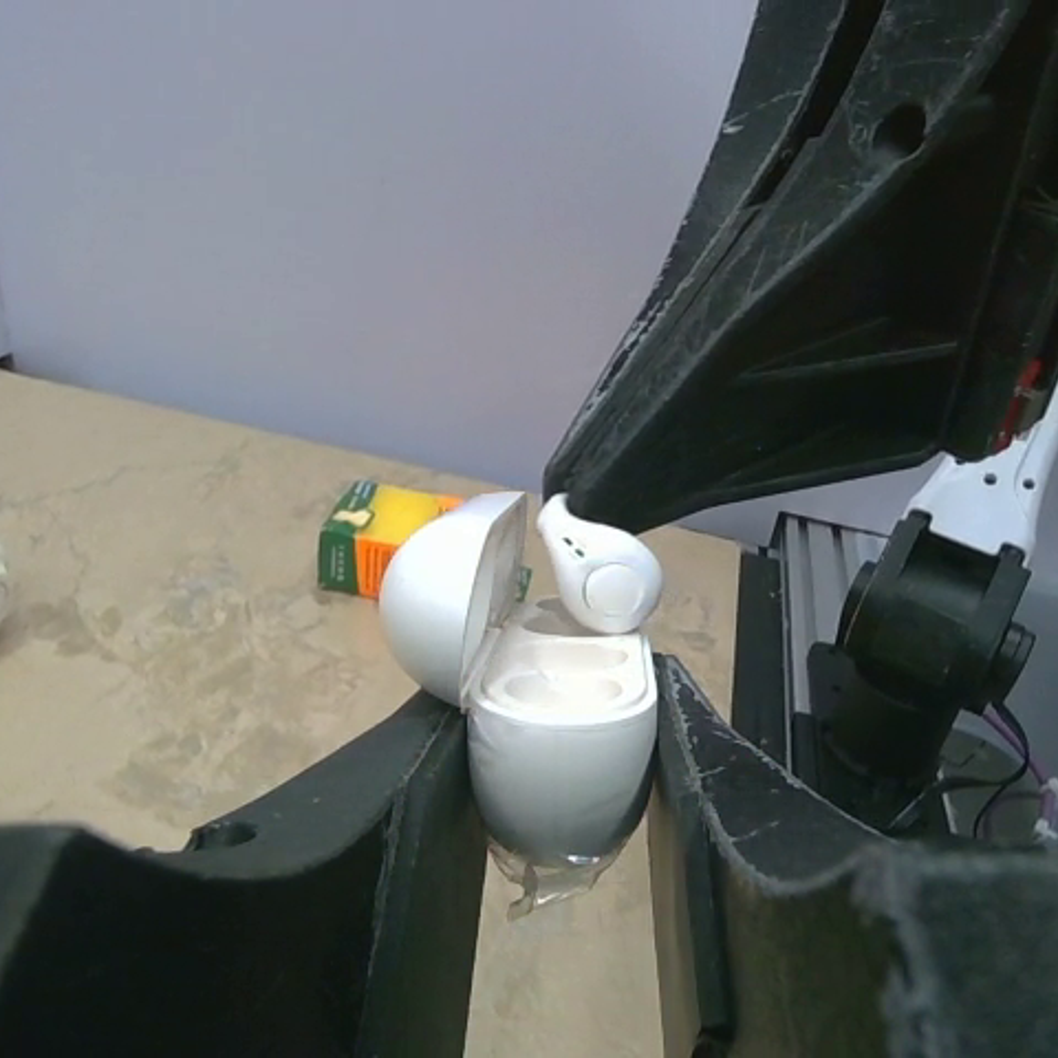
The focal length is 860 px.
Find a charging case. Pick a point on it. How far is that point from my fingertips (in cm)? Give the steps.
Where the fingertips would meet: pixel (570, 678), depth ≈ 14.8 cm
Charging case: pixel (556, 695), depth ≈ 10.8 cm
Forward = object depth - fingertip depth = 10.8 - 14.8 = -4.0 cm
Right of the fingertips ≈ 0.0 cm
Down from the fingertips ≈ -0.4 cm
Total distance = √(forward² + right² + down²) = √((-4.0)² + 0.0² + (-0.4)²) = 4.0 cm
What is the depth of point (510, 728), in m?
0.10
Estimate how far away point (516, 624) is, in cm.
12.9
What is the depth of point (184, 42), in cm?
65.4
